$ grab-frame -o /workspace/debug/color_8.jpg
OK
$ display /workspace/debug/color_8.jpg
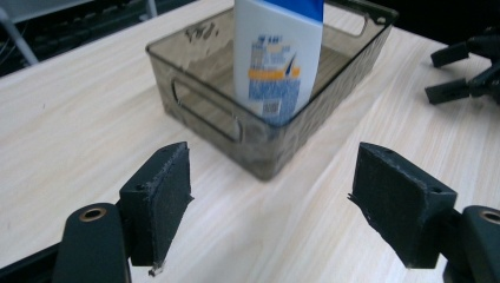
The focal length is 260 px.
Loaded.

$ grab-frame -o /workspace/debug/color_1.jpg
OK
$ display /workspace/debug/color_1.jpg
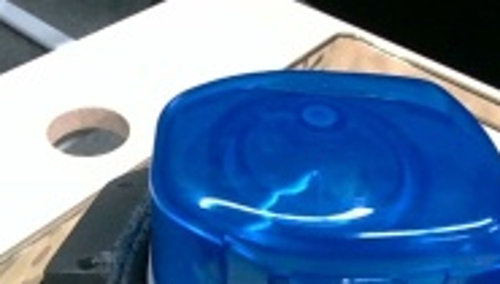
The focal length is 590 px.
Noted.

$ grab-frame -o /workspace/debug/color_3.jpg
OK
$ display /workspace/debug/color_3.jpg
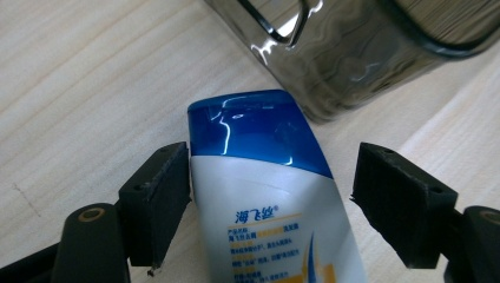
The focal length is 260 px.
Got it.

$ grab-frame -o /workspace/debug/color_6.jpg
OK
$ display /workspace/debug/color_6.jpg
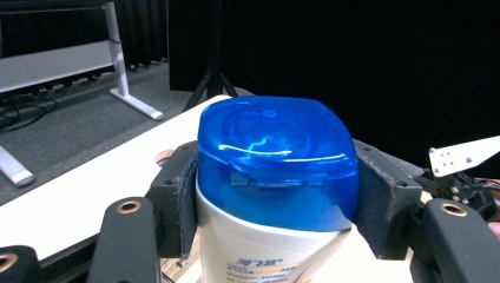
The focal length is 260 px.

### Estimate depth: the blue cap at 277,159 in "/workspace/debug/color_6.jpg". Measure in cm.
6.9 centimetres or so.

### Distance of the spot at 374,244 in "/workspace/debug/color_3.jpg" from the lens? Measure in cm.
Depth: 12.0 centimetres.

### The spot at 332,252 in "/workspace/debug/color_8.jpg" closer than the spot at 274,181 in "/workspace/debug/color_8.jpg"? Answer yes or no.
yes

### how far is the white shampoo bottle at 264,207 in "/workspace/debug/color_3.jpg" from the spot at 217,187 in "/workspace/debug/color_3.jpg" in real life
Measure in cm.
Straight line: 1.6 centimetres.

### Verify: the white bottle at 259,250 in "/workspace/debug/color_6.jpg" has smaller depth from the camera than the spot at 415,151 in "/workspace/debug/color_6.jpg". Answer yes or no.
yes

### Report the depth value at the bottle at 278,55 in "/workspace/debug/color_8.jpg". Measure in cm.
It's roughly 15.9 centimetres from the lens.

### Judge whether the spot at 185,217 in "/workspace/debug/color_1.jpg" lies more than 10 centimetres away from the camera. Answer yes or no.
no

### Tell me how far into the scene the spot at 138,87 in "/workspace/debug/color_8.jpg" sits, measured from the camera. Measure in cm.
The depth is 31.2 centimetres.

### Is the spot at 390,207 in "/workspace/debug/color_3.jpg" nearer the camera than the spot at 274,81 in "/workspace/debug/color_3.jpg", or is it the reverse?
That's the spot at 390,207 in "/workspace/debug/color_3.jpg".

